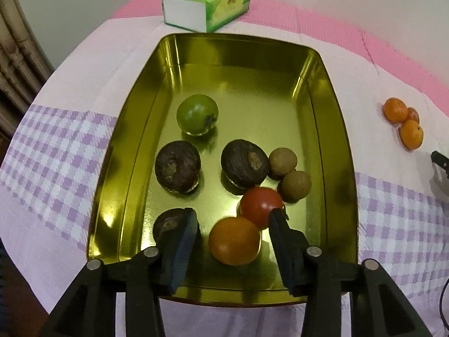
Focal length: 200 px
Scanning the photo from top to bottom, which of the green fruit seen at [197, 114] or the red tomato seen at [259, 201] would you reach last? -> The red tomato.
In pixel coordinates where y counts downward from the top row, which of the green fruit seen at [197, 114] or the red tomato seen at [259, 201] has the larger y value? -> The red tomato.
